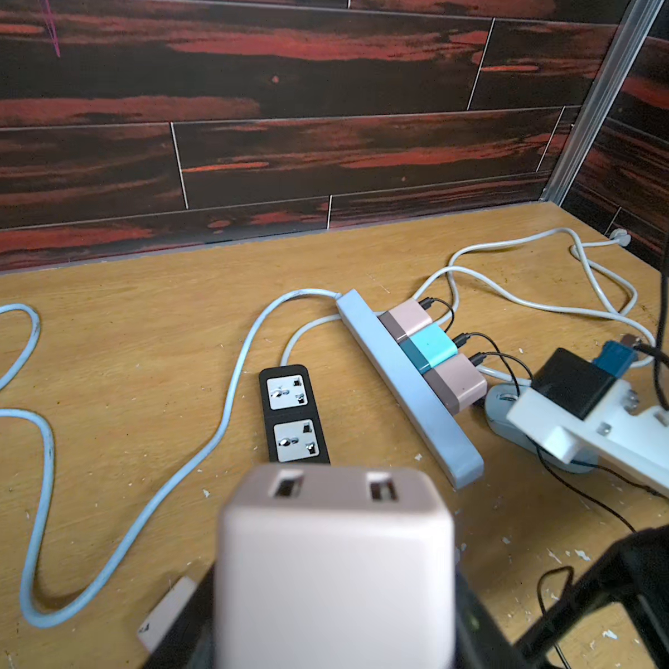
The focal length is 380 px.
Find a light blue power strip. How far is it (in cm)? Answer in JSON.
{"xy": [459, 458], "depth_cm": 30.0}
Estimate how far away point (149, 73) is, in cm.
41.8
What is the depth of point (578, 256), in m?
0.61
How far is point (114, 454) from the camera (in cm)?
32.7
